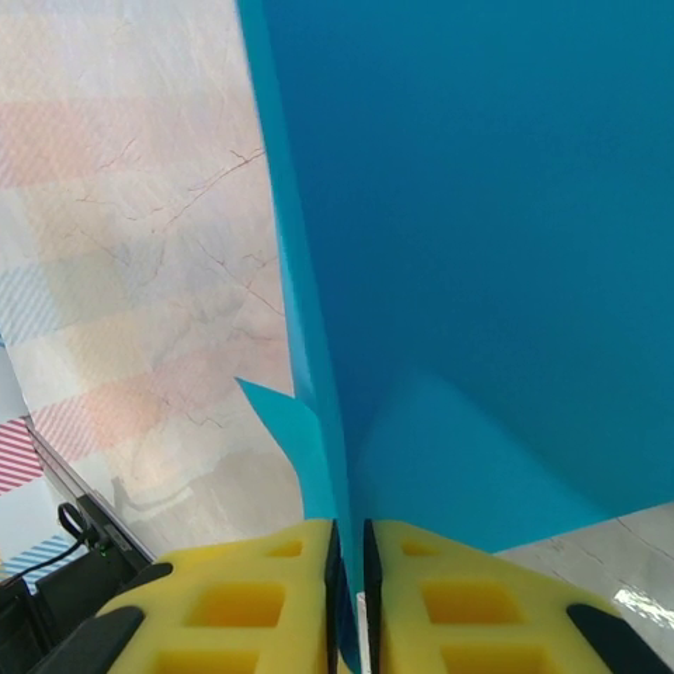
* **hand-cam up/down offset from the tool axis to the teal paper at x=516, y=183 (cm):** up 5.7
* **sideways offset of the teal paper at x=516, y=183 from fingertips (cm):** right 2.4
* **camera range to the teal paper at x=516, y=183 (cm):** 8.1
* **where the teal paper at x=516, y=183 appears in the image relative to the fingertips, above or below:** above
